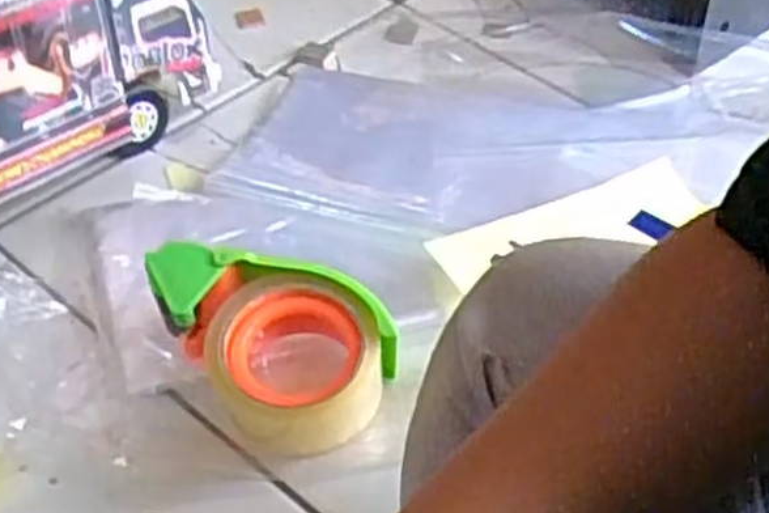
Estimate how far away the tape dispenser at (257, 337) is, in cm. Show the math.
Opposite edges: (169, 332), (398, 332)
Actual size ≈ 13.3 cm
Apparent size = 398 - 169 = 229 px
Focal length ≈ 1000 px
Distance = focal length × actual size / apparent size = 1000 × 13.3 / 229 = 58.1 cm
